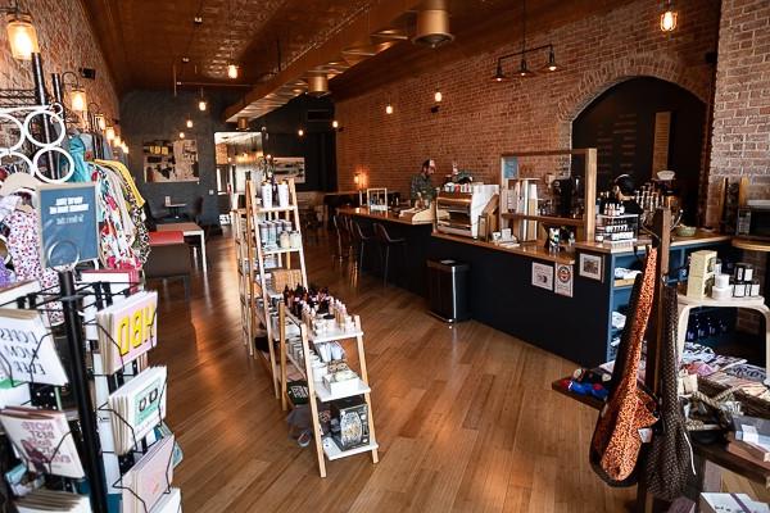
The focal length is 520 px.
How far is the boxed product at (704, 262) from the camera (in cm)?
328.5
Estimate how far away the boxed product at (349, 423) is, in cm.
309.2
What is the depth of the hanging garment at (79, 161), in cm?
256.9
